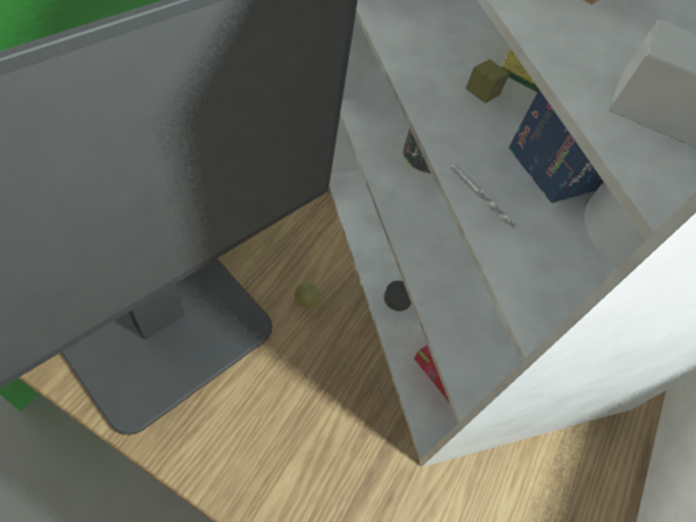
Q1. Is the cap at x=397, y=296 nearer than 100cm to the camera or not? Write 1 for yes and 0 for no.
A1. 1

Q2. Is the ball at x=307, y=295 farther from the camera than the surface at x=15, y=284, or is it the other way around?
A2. the ball at x=307, y=295

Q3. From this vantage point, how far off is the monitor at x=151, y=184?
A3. approximately 44.7cm

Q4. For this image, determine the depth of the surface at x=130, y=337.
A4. approximately 63.7cm

